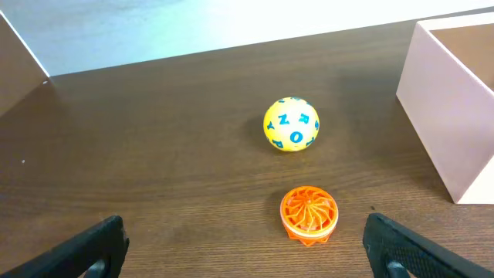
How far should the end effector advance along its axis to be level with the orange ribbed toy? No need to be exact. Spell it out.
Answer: ten centimetres
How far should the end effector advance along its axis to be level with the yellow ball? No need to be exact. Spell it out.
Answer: nineteen centimetres
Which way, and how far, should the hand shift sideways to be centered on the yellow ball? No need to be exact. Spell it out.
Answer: right by five centimetres
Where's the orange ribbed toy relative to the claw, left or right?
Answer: right
